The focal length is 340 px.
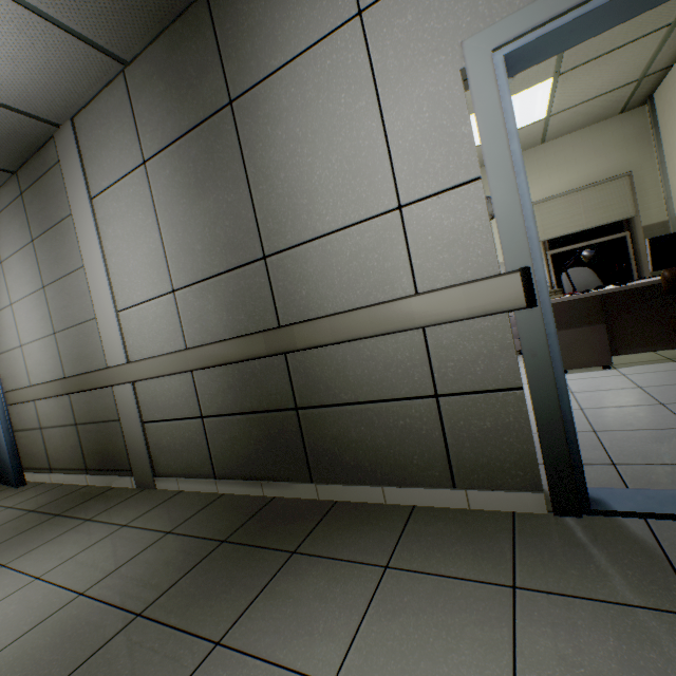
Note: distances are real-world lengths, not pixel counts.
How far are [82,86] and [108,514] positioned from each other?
131 inches

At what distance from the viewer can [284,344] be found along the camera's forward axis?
2131 mm

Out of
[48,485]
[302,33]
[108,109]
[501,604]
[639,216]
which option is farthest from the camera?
[639,216]

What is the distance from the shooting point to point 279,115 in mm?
2004

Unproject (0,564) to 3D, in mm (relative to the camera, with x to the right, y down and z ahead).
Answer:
(-2225, 1494, 2229)

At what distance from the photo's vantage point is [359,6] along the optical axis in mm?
1719

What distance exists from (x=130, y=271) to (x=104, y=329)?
2.12 feet

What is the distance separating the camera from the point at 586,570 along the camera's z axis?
4.07 feet

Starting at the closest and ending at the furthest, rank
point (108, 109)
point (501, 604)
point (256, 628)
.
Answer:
1. point (501, 604)
2. point (256, 628)
3. point (108, 109)

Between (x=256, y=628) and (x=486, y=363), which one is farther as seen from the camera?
(x=486, y=363)

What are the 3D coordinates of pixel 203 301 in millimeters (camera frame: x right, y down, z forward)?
(-988, -267, 2480)

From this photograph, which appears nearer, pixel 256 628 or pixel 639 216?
pixel 256 628

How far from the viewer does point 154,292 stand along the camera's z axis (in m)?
2.72

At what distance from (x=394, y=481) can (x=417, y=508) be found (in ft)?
0.61

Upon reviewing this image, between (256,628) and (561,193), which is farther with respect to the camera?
(561,193)

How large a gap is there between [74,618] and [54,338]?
2925 millimetres

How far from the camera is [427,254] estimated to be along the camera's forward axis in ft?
5.63

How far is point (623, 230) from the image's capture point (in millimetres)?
5324

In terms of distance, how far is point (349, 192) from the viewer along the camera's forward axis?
1.87 metres

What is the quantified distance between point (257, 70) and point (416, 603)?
282 centimetres

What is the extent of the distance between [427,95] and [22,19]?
2.50 metres

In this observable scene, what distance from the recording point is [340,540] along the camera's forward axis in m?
1.72

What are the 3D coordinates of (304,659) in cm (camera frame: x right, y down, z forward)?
(-11, 108, 113)
